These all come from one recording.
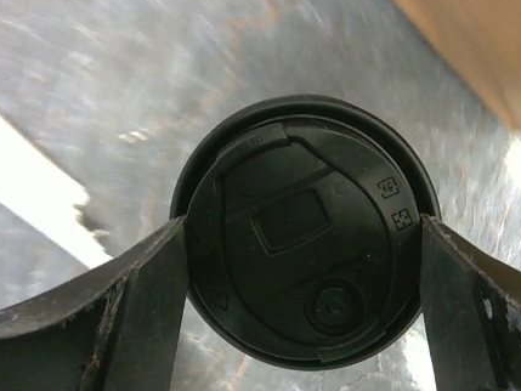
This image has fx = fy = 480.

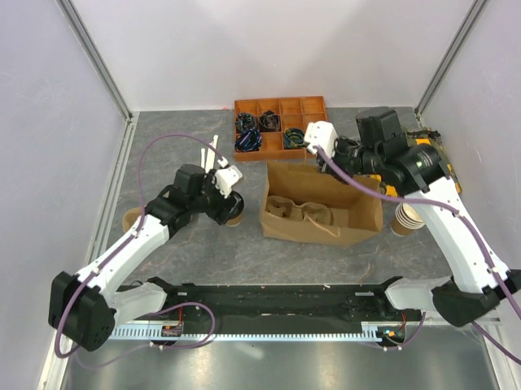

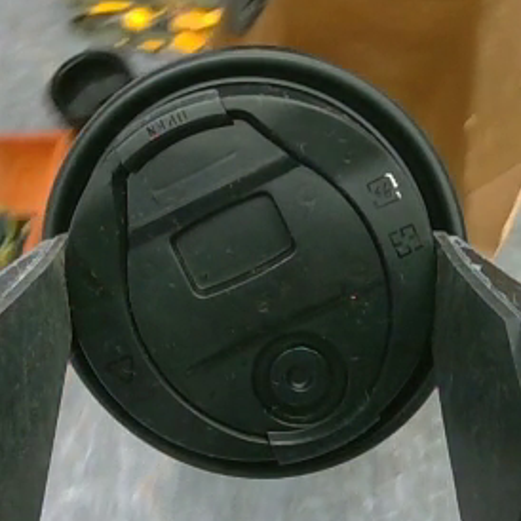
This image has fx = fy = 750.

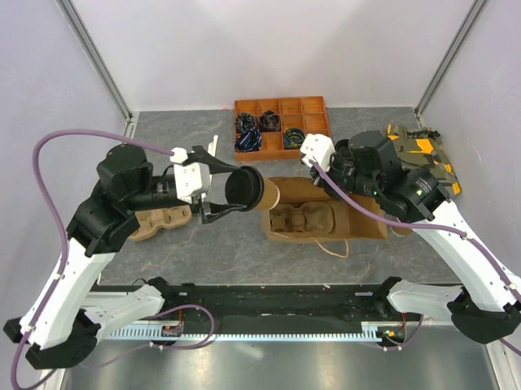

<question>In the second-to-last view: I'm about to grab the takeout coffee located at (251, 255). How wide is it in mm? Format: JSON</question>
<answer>{"value_mm": 77}</answer>
